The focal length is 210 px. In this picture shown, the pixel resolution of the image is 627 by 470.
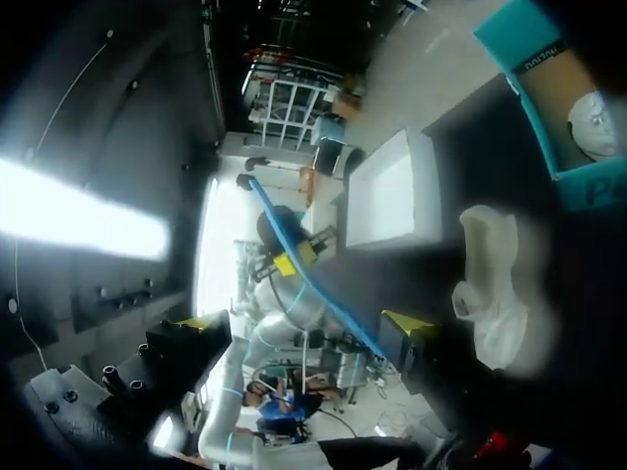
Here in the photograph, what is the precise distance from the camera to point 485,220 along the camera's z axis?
244mm

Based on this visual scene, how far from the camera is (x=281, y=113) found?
146.45 inches

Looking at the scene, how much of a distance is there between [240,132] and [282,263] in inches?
224.25

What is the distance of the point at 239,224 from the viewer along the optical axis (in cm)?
452.1

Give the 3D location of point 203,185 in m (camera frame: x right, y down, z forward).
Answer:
(-2.639, -1.200, 4.447)

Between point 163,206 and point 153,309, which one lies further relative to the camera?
point 163,206

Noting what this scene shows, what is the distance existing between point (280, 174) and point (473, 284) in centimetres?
497.2

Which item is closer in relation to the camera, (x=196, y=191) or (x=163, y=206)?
(x=163, y=206)

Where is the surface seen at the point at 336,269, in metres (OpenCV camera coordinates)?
(0.122, 0.186, 1.108)

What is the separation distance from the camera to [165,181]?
3.323m

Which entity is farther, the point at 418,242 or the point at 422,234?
the point at 418,242

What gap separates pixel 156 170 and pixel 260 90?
2.685 m

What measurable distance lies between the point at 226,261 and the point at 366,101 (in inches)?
162.97

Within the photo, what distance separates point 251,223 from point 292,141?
232.5 cm

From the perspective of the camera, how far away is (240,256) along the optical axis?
5.431 feet

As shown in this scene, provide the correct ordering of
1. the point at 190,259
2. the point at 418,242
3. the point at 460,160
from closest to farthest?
1. the point at 460,160
2. the point at 418,242
3. the point at 190,259

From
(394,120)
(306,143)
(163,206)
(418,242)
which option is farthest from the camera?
(306,143)

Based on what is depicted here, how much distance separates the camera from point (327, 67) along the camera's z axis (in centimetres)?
261.2

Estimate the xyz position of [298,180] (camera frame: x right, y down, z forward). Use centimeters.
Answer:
(-35.9, -132.5, 496.9)

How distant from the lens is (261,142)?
4.812 meters

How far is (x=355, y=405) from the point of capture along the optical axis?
1813 millimetres

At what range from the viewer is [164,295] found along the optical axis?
11.032 feet

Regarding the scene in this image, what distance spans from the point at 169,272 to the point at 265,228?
16.315 ft
